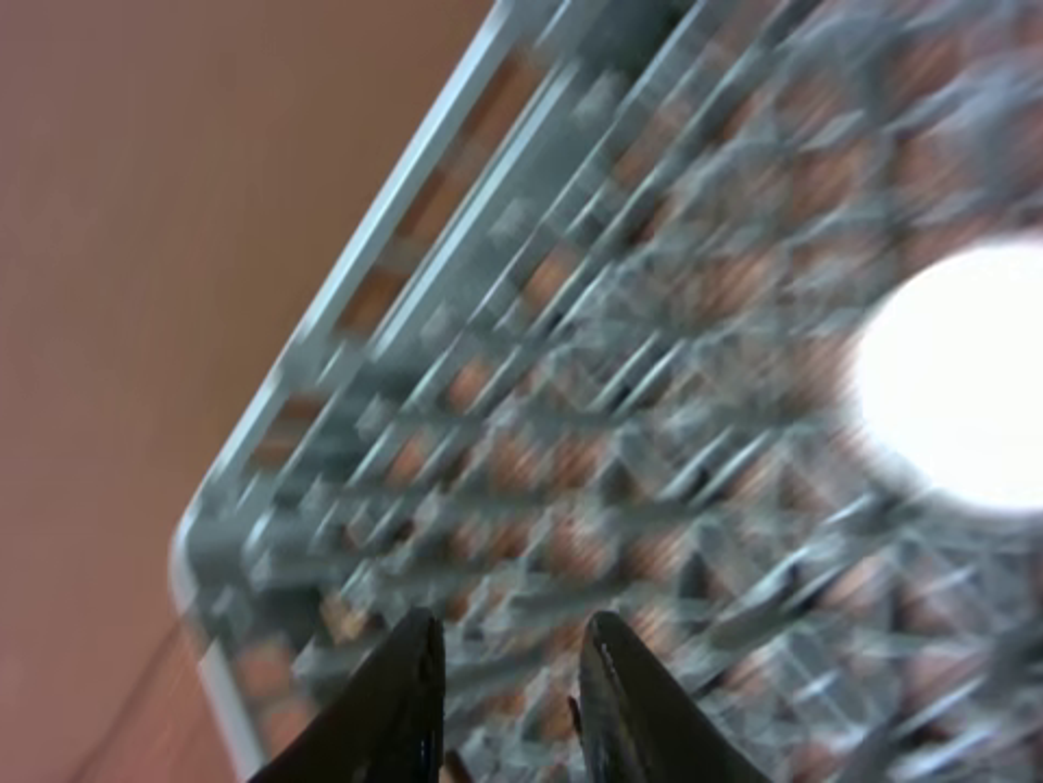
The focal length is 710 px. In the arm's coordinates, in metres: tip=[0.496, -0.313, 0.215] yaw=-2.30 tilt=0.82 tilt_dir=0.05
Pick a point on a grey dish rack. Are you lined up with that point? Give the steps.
Grey dish rack: at (633, 479)
Spot straight below the gripper: (847, 538)
Error right in the image ≈ -0.088 m
Error up in the image ≈ 0.021 m
Image right, in the arm's axes = (cos(yaw), sin(yaw)) = (cos(-2.30), sin(-2.30)) = (-0.666, -0.746)
Image up, in the arm's axes = (-sin(yaw), cos(yaw)) = (0.746, -0.666)
Move = error right * image right + error up * image up = -0.088 * (-0.666, -0.746) + 0.021 * (0.746, -0.666) = (0.074, 0.052) m
New position = tip + move = (0.496, -0.313) + (0.074, 0.052) = (0.570, -0.261) m
Length of the move = sqrt(0.074^2 + 0.052^2) = 0.090 m
Lined up (within 0.02 m)? 0.090 >= 0.02, so no
